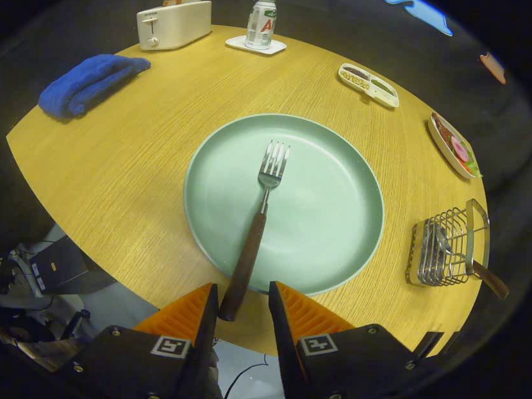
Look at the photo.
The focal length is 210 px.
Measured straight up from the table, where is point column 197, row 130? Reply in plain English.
Measured up from the table, point column 197, row 130 is at 0 millimeters.
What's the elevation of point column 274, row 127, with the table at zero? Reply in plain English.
Measured up from the table, point column 274, row 127 is at 20 millimeters.
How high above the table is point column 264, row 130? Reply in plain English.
Relative to the table, the height of point column 264, row 130 is 17 millimeters.
